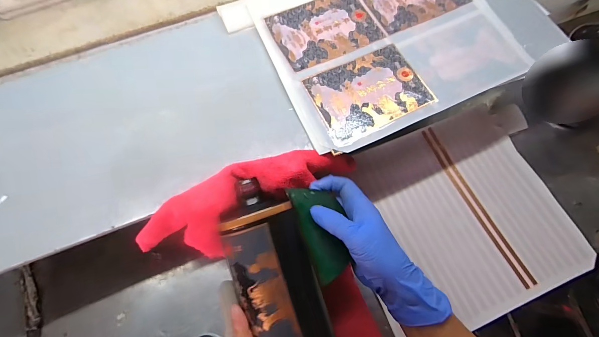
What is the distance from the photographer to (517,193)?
1.450 ft

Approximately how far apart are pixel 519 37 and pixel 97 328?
668 mm

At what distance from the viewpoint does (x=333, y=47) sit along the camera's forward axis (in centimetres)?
38.1

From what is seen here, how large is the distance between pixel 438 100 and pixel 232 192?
262 millimetres

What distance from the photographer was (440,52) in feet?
1.27

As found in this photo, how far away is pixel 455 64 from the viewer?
1.239 ft

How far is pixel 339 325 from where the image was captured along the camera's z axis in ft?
1.09

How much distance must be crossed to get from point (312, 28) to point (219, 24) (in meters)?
0.12

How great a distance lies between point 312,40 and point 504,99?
13.84 inches

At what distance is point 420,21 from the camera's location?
0.40 m

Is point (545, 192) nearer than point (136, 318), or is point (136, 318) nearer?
point (136, 318)

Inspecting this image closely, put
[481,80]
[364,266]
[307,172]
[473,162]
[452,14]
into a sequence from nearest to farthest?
[364,266] < [307,172] < [481,80] < [452,14] < [473,162]

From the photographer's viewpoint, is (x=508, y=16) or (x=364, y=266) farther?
(x=508, y=16)

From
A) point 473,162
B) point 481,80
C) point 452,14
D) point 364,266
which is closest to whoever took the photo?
point 364,266

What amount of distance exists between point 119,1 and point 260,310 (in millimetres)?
435

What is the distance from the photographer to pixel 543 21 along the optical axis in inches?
16.05

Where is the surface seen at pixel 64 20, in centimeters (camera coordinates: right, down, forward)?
(-30.9, -19.5, 38.8)

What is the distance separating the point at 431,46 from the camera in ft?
1.27

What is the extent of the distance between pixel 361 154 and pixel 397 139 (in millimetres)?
67

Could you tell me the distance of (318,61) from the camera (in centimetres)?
37.3

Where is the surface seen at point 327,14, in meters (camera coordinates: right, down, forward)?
(0.038, -0.209, 0.400)

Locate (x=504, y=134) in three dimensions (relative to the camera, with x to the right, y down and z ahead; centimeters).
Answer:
(32.7, -5.4, 47.1)

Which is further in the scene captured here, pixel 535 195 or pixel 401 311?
pixel 535 195
